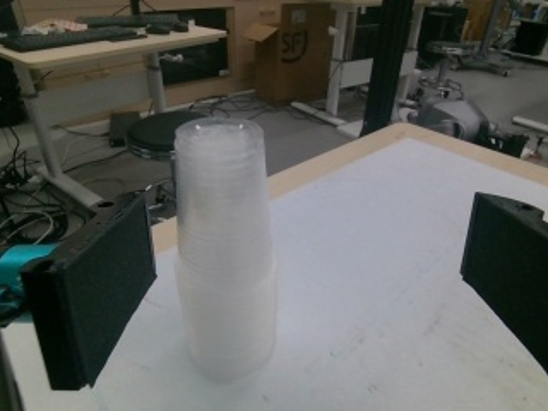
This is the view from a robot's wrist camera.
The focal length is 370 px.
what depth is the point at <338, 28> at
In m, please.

2.092 m.

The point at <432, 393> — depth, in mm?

276 mm.

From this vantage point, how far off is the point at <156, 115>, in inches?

52.1 in.

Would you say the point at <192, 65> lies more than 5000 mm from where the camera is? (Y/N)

N.

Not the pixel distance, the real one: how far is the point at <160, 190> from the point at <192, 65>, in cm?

142.8 cm.

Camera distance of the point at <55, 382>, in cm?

6.8 cm.

